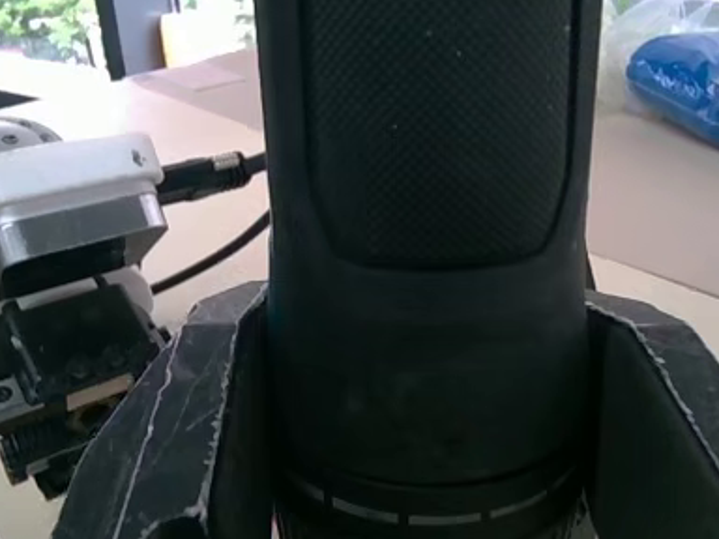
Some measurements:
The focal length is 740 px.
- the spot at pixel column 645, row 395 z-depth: 7.1cm.
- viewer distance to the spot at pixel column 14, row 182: 16.4cm.
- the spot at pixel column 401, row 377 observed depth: 7.2cm.
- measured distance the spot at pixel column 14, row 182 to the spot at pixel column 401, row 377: 12.7cm.
